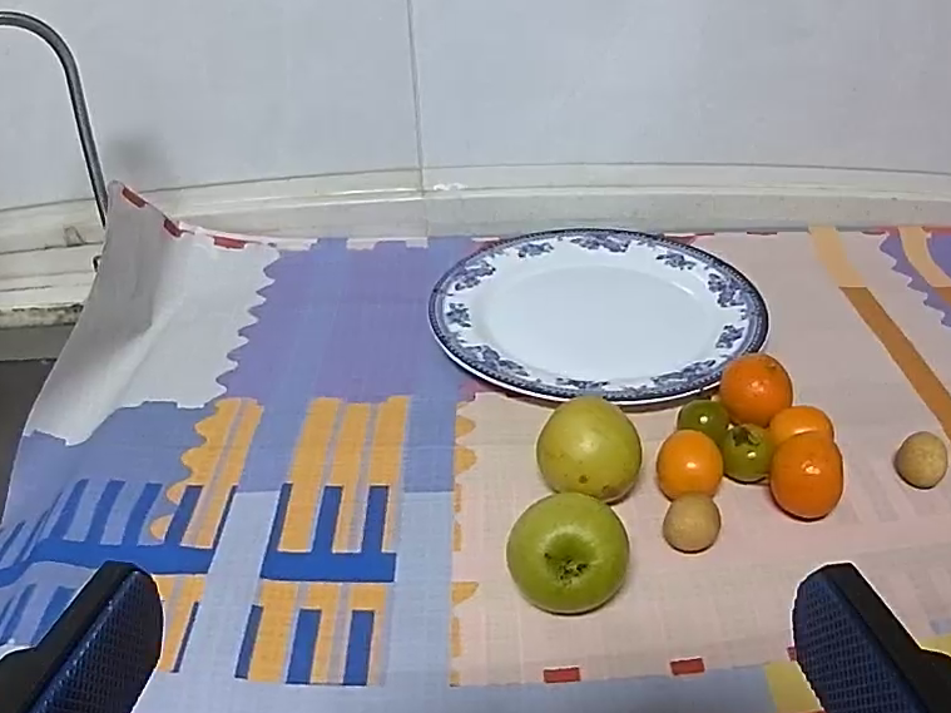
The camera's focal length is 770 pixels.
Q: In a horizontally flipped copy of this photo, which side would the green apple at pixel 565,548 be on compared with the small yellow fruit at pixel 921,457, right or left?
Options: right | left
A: right
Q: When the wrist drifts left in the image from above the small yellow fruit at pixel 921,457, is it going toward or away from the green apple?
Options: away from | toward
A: toward
